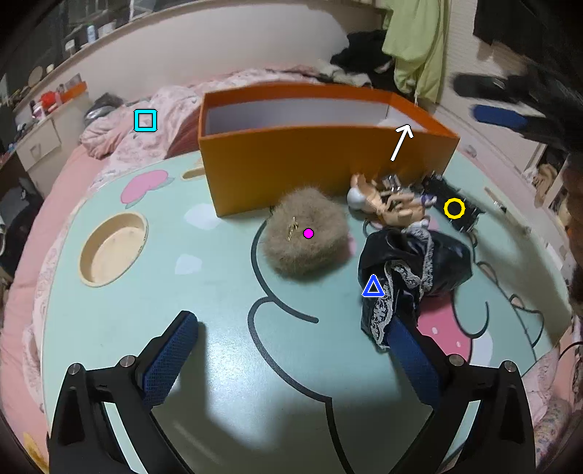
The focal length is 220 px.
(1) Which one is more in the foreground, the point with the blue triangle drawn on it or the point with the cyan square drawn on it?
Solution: the point with the blue triangle drawn on it
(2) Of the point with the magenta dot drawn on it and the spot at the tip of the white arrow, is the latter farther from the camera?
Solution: yes
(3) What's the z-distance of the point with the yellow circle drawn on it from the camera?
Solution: 159 mm
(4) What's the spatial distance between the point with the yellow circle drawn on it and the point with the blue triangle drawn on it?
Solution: 130 mm
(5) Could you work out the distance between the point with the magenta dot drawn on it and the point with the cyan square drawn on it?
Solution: 671 mm
